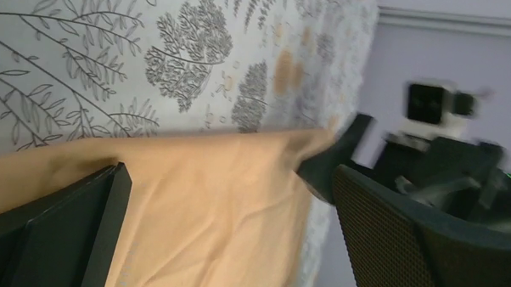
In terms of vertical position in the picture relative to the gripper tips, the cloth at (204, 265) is further down.
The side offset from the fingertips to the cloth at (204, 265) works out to 0.015 meters to the left.
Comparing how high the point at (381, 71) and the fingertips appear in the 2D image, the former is higher.
